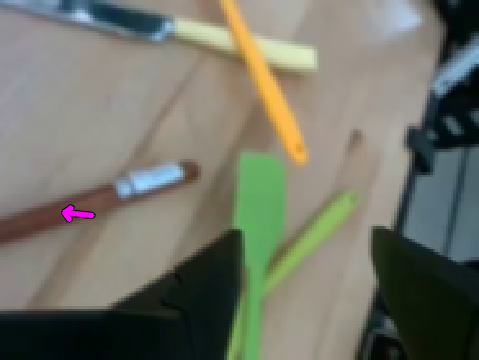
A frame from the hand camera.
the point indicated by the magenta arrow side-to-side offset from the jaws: left 10.5 cm
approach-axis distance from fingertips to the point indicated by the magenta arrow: 3.4 cm
